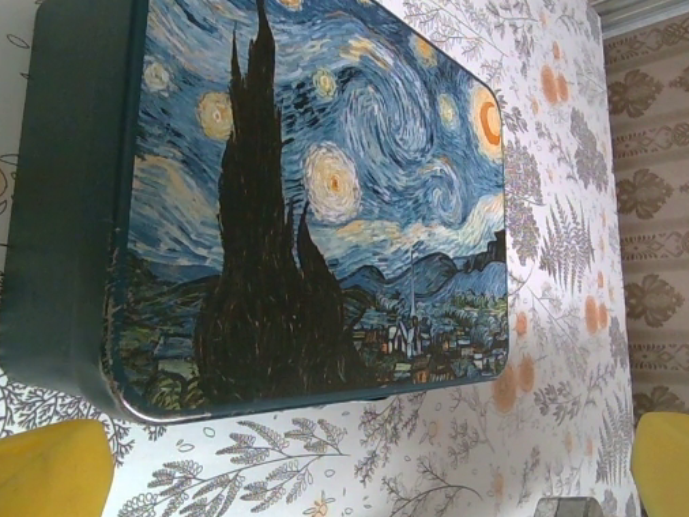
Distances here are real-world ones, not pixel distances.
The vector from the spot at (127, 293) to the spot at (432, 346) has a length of 10.8 cm.
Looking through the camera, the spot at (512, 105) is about 43.8 cm away.
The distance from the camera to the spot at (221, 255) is 12.1 cm.
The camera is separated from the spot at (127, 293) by 10.5 cm.
